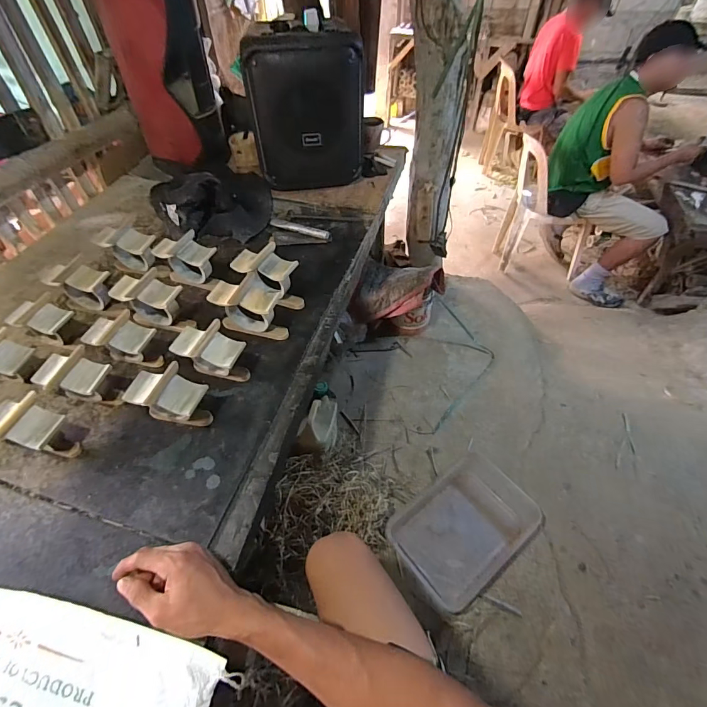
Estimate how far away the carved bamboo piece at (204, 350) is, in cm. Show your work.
Edges: (182, 329), (250, 377)
True size ≈ 13.5 cm
Apparent size = sqrt((250 - 182)^2 + (377 - 329)^2) = 83 px
Focal length ≈ 390 px
Distance from the camera = focal length * true size / apparent size = 390 * 13.5 / 83 = 63.4 cm
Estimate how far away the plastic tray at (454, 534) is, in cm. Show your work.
Edges: (514, 483), (415, 582)
True size ≈ 37.3 cm
Apparent size = sqrt((514 - 415)^2 + (582 - 483)^2) = 140 px
Distance from the camera = focal length * true size / apparent size = 390 * 37.3 / 140 = 103.9 cm
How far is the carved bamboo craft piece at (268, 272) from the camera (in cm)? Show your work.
Edges: (237, 255), (304, 306)
True size ≈ 16.3 cm
Apparent size = sqrt((304 - 237)^2 + (306 - 255)^2) = 84 px
Distance from the camera = focal length * true size / apparent size = 390 * 16.3 / 84 = 75.7 cm
